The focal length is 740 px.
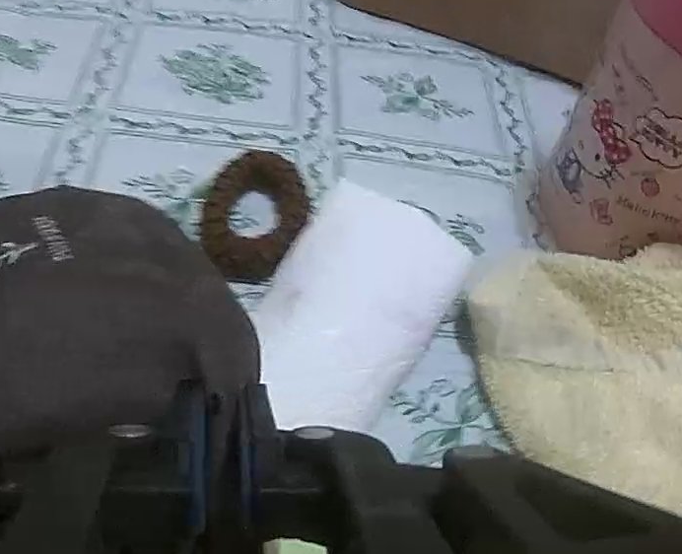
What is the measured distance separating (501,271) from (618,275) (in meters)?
0.046

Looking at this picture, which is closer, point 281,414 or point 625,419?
point 281,414

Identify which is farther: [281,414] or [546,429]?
[546,429]

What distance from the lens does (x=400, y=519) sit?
0.081m

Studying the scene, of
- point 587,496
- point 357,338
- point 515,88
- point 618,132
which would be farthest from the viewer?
point 515,88

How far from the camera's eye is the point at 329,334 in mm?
228

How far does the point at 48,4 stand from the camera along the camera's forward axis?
13.84 inches

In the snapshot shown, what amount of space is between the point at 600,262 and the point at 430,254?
0.070 m

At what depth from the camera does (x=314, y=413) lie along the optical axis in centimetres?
21.4

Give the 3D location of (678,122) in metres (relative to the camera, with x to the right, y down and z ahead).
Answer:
(0.125, -0.053, 0.246)

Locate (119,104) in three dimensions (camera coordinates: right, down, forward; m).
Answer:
(-0.098, -0.077, 0.311)

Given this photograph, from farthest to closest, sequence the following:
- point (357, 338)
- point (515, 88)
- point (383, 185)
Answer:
point (515, 88) → point (383, 185) → point (357, 338)

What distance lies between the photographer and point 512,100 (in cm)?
36.8

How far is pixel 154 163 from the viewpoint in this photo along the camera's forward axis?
29.3 centimetres

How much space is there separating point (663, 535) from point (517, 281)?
206 mm

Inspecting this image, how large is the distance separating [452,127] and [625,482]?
0.186 m

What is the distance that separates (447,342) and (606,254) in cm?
8.9

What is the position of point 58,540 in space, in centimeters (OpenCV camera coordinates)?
(-2.9, 2.8, 7.0)

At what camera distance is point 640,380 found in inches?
9.53

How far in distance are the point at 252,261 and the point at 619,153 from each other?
14.8cm

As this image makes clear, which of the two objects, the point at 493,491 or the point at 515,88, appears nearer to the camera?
the point at 493,491

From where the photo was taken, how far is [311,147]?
0.315m

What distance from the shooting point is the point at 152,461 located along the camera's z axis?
99 millimetres
